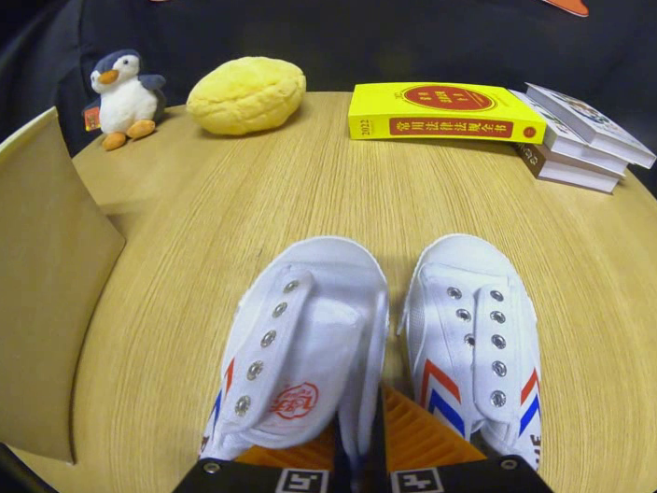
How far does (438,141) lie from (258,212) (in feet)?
0.857

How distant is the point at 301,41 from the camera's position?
0.492 m

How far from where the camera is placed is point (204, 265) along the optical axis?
0.240m

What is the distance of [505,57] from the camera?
41.5cm

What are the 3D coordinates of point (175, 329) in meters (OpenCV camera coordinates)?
(-0.115, 0.067, 0.200)

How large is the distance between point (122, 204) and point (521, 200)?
1.506ft

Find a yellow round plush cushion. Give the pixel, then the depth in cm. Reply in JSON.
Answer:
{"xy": [245, 94], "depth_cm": 33.0}

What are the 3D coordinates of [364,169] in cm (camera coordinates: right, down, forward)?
(3.8, -9.7, 32.3)

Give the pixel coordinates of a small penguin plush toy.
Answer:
(123, 99)

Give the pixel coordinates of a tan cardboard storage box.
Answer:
[23, 290]

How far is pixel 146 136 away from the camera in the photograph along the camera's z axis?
0.440m

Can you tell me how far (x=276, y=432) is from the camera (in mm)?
97

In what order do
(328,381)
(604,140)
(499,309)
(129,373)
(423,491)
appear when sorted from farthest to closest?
(604,140) → (129,373) → (499,309) → (328,381) → (423,491)

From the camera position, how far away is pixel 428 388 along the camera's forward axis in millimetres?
127

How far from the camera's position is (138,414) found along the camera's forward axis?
6.02 inches

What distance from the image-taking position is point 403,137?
360mm

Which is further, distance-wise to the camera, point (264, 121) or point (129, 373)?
point (264, 121)

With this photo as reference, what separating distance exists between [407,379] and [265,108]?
0.372 metres

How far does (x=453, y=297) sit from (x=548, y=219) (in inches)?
8.06

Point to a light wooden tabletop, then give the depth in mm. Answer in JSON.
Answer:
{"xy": [332, 197], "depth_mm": 291}

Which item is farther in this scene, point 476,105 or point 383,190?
point 476,105
